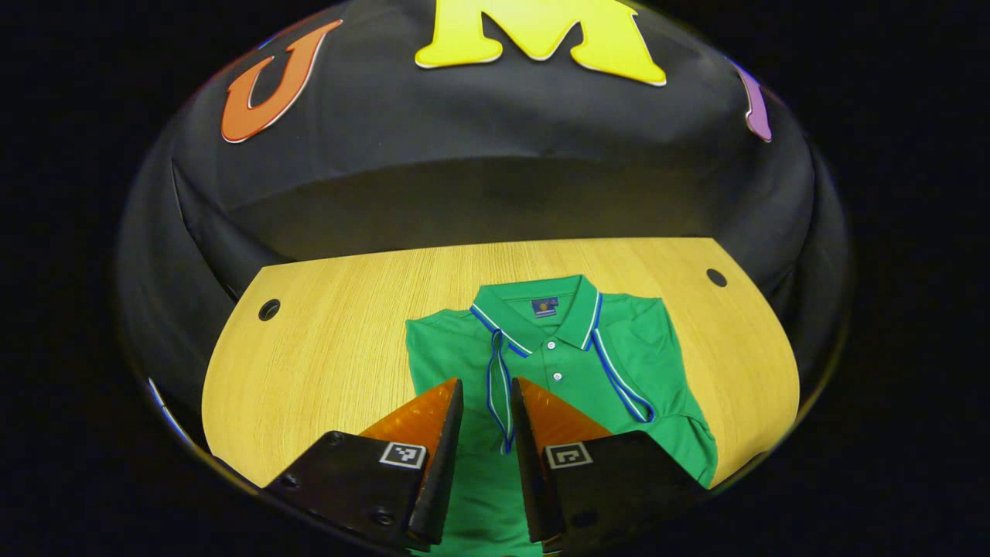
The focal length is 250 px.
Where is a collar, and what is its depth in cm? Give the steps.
Pixel: (493, 312)
Edges: (483, 323), (599, 310)
Apparent size = sqrt((599 - 483)**2 + (323 - 310)**2) = 117 px
Real size ~ 14.2 cm
Distance from the camera = focal length * real size / apparent size = 250 * 14.2 / 117 = 30.3 cm
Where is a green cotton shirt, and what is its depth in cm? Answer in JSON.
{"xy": [547, 331], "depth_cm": 27.3}
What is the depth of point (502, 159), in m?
0.286
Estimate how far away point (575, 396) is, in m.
0.208
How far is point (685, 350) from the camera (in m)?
0.232
